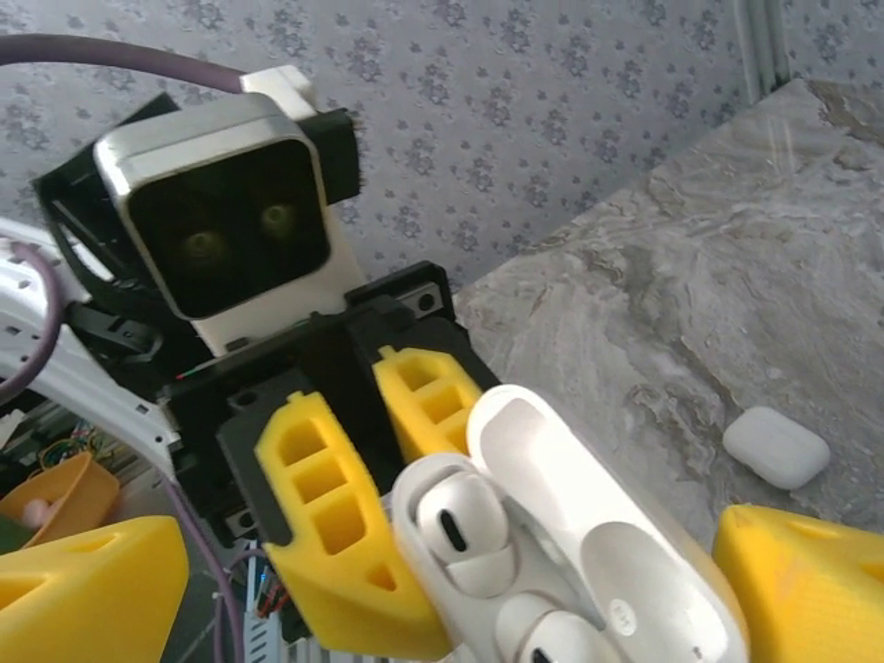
How wide should I open the fingers to get around the white earbud at x=462, y=517 in centimeters? Return JSON.
Answer:
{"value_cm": 1.4}
What does the white earbud at x=462, y=517 measure lengthwise in centimeters? Return JSON.
Answer:
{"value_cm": 2.1}
What is the depth value of the white earbud at x=462, y=517 in centimeters? Return JSON.
Answer:
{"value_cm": 9.2}
